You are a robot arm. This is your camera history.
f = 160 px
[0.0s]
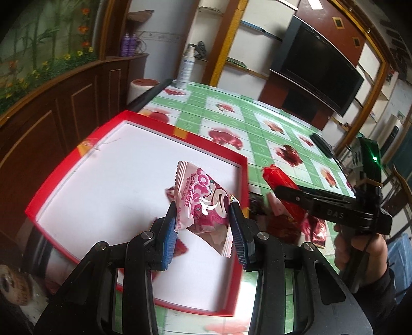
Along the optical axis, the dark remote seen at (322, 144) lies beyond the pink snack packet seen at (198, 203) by 46.7 centimeters.
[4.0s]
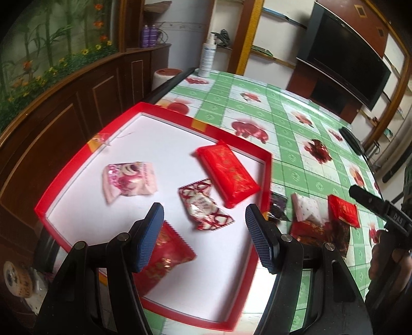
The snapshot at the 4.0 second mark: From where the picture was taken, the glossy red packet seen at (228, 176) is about 21.2 centimeters away.
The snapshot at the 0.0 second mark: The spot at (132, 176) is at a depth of 21.3 centimeters.
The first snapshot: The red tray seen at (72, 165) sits 17.2 centimeters from the camera.
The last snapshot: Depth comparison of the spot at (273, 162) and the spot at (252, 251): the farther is the spot at (273, 162).
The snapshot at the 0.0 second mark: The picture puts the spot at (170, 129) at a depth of 28.8 centimeters.
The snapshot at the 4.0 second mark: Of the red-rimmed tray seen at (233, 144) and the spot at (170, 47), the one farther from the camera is the spot at (170, 47).
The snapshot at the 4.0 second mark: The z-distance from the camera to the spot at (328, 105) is 128.8 centimeters.
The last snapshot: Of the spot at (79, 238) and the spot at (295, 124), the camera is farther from the spot at (295, 124).
